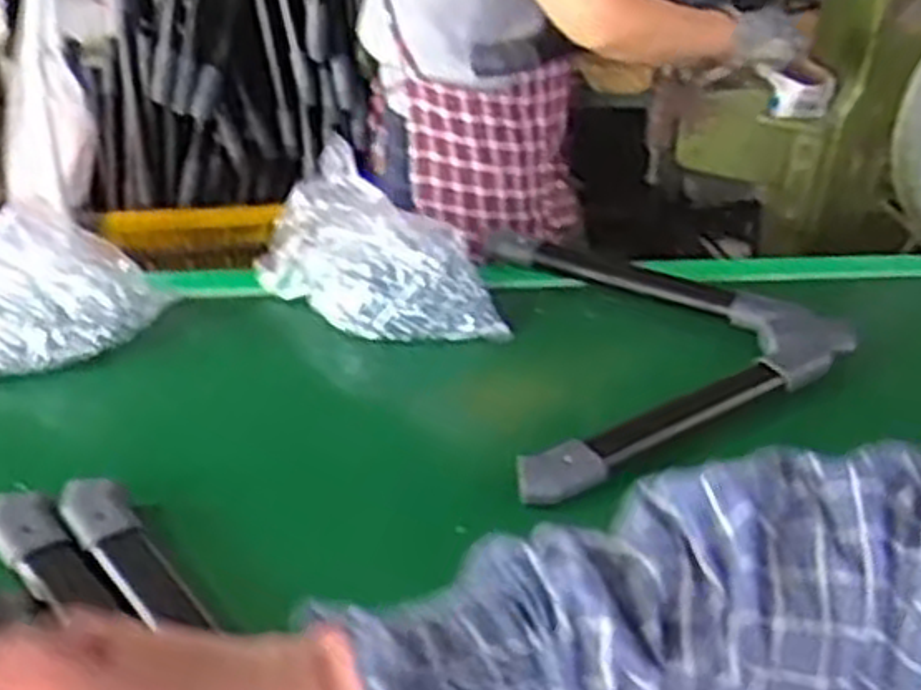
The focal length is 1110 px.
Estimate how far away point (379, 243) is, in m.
1.16
